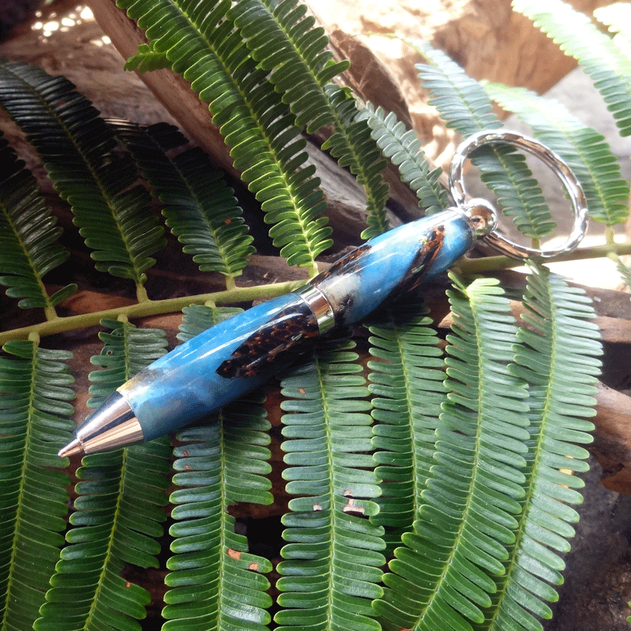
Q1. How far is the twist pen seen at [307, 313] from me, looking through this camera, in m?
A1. Around 0.149 meters.

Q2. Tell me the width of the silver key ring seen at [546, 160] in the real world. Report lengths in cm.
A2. Around 2.2 centimeters.

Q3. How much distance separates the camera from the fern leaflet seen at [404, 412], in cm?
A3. Around 14.6 centimeters.

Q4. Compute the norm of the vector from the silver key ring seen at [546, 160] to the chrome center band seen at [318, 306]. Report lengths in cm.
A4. Around 6.2 centimeters.

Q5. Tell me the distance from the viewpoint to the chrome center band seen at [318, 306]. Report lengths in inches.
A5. Around 5.9 inches.

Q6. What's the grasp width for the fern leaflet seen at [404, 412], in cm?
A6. Around 1.1 centimeters.

